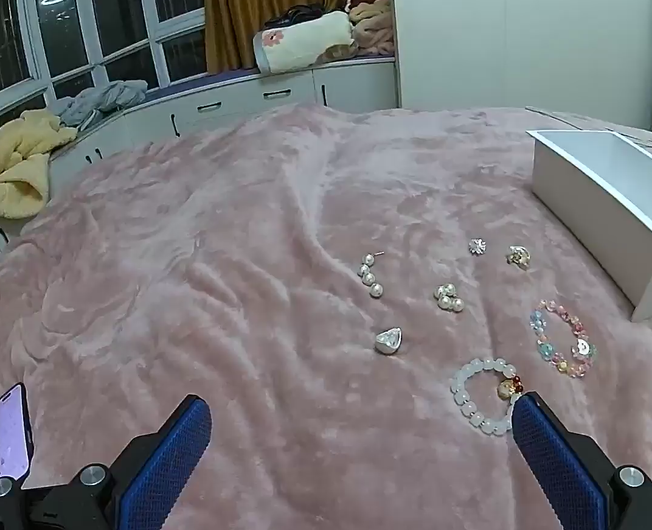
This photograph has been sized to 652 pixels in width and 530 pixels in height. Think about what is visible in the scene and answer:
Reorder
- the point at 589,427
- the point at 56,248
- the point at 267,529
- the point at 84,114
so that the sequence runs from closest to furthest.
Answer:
1. the point at 267,529
2. the point at 589,427
3. the point at 56,248
4. the point at 84,114

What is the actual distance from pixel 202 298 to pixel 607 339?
383 mm

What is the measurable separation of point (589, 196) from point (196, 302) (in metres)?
0.437

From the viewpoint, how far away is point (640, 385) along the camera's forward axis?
227 millimetres

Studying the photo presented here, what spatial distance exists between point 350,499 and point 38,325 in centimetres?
49.1

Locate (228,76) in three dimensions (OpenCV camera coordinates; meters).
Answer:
(-0.522, -0.987, 1.740)

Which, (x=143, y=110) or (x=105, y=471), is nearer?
(x=105, y=471)

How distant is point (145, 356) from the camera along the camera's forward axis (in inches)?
11.64

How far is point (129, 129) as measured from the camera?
1.783 meters

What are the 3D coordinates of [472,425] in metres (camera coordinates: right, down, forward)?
(0.103, 0.113, 0.233)

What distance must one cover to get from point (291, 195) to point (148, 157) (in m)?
0.554

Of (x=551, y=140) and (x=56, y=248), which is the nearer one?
(x=551, y=140)

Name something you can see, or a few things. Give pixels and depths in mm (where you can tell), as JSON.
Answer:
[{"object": "empty white box", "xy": [638, 218], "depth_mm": 263}, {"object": "small silver flower", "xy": [478, 245], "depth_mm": 395}, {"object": "pearl strand", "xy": [370, 275]}, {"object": "gold ring", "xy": [517, 255]}, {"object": "white bead bracelet", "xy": [480, 400]}, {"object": "pink blanket", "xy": [233, 300], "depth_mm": 337}]

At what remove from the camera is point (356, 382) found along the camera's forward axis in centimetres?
27.0

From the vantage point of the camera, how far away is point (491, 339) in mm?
296

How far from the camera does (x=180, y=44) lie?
6.700 ft

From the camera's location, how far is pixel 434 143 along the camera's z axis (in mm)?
634

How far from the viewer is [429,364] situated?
278mm
